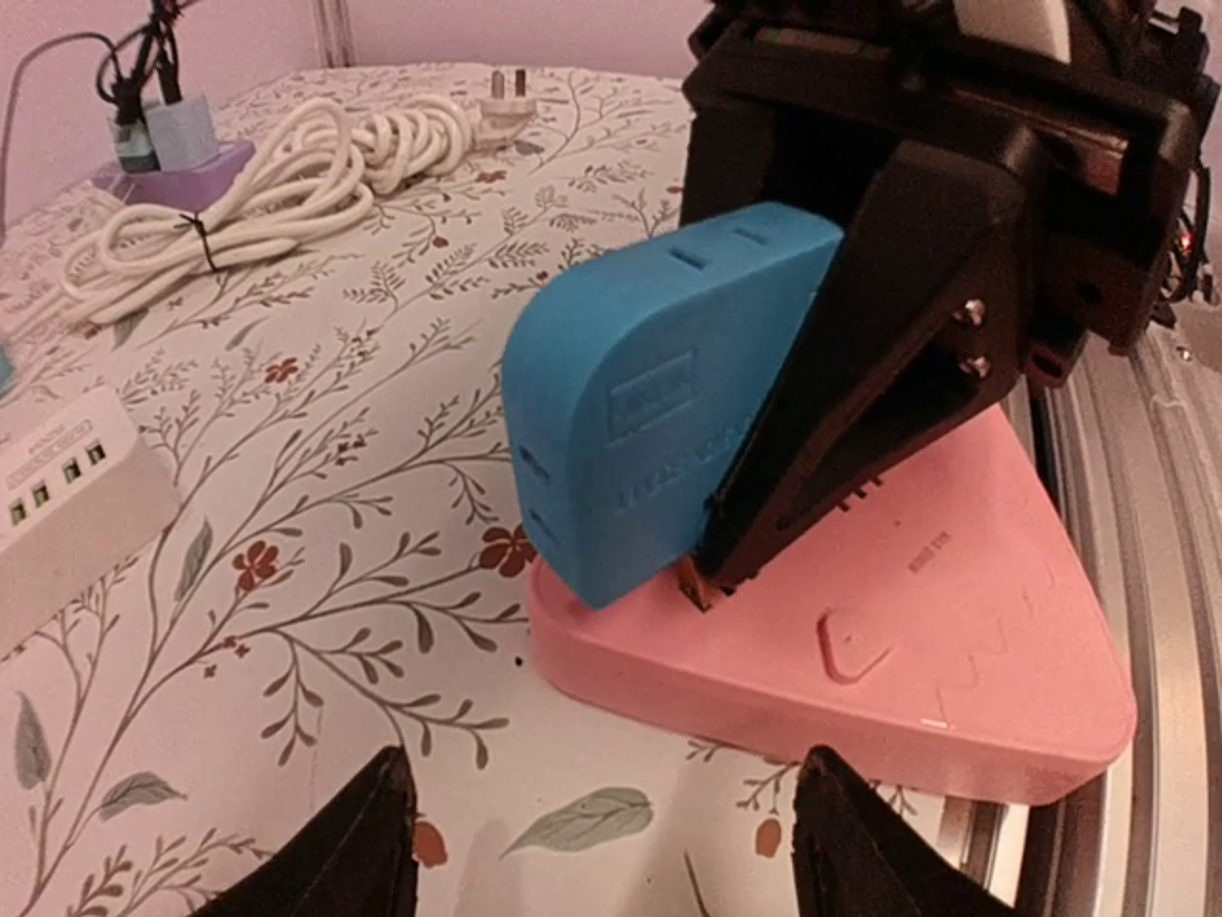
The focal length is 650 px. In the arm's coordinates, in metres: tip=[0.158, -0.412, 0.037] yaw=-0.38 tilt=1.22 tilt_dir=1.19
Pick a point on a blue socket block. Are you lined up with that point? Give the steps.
Blue socket block: pixel (642, 362)
Spot straight below the gripper: (605, 829)
Error right in the picture ≈ 0.005 m
Error up in the picture ≈ 0.034 m
Picture right, in the arm's axes = (cos(yaw), sin(yaw)) = (cos(-0.38), sin(-0.38)) = (0.929, -0.371)
Picture up, in the arm's axes = (-sin(yaw), cos(yaw)) = (0.371, 0.929)
Move = error right × picture right + error up × picture up = 0.005 × (0.929, -0.371) + 0.034 × (0.371, 0.929) = (0.017, 0.030) m
New position = tip + move = (0.158, -0.412) + (0.017, 0.030) = (0.175, -0.382) m
Distance to move = √(0.017² + 0.030²) = 0.034 m
Lined up (within 0.02 m)? 0.034 ≥ 0.02, so no
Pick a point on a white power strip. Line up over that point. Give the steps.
White power strip: pixel (86, 491)
Spot straight below the gripper: (605, 829)
Error right in the picture ≈ -0.145 m
Error up in the picture ≈ 0.063 m
Picture right, in the arm's axes = (cos(yaw), sin(yaw)) = (cos(-0.38), sin(-0.38)) = (0.929, -0.371)
Picture up, in the arm's axes = (-sin(yaw), cos(yaw)) = (0.371, 0.929)
Move = error right × picture right + error up × picture up = -0.145 × (0.929, -0.371) + 0.063 × (0.371, 0.929) = (-0.111, 0.112) m
New position = tip + move = (0.158, -0.412) + (-0.111, 0.112) = (0.047, -0.300) m
Distance to move = √((-0.111)² + 0.112²) = 0.158 m
Lined up already (within 0.02 m)? 0.158 ≥ 0.02, so no
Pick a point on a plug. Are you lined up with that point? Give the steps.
Plug: pixel (506, 115)
Spot straight below the gripper: (605, 829)
Error right in the picture ≈ -0.059 m
Error up in the picture ≈ 0.358 m
Picture right, in the arm's axes = (cos(yaw), sin(yaw)) = (cos(-0.38), sin(-0.38)) = (0.929, -0.371)
Picture up, in the arm's axes = (-sin(yaw), cos(yaw)) = (0.371, 0.929)
Move = error right × picture right + error up × picture up = -0.059 × (0.929, -0.371) + 0.358 × (0.371, 0.929) = (0.078, 0.354) m
New position = tip + move = (0.158, -0.412) + (0.078, 0.354) = (0.236, -0.058) m
Distance to move = √(0.078² + 0.354²) = 0.362 m
Lined up (within 0.02 m)? 0.362 ≥ 0.02, so no
